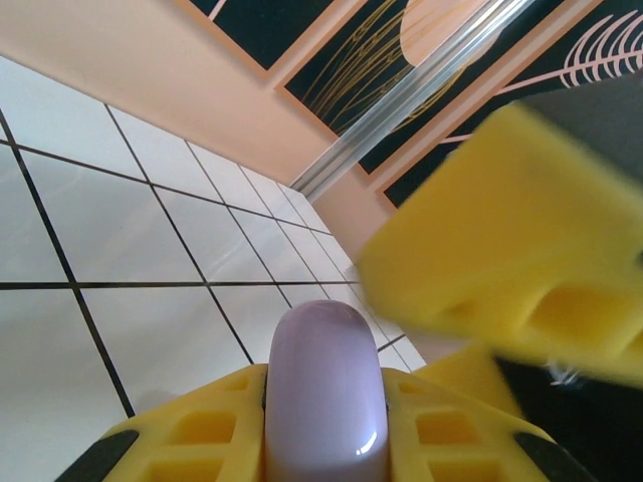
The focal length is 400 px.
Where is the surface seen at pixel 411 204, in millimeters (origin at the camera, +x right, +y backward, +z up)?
(15, -65, 6)

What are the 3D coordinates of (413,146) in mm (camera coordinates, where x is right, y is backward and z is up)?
(166, -703, 172)

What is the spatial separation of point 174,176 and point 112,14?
14.1 cm

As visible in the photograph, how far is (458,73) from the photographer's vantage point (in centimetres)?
67.8

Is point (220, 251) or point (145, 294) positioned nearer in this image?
point (145, 294)

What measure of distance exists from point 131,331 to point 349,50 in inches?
18.93

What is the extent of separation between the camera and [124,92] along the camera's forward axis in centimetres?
39.0

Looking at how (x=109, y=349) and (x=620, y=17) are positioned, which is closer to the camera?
(x=109, y=349)

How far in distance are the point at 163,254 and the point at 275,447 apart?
0.23 metres

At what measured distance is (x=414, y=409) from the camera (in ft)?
0.24

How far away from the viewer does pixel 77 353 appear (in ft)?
0.57

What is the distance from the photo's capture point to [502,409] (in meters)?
0.11

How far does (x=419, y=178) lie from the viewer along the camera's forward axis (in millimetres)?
694

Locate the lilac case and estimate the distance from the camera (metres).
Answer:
(327, 392), 0.063 metres

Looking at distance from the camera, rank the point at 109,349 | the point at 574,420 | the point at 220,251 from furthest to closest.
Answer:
the point at 220,251 → the point at 109,349 → the point at 574,420

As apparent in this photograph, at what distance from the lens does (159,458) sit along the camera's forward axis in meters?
0.06

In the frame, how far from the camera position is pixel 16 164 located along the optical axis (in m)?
0.22

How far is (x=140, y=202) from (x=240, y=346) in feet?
0.42
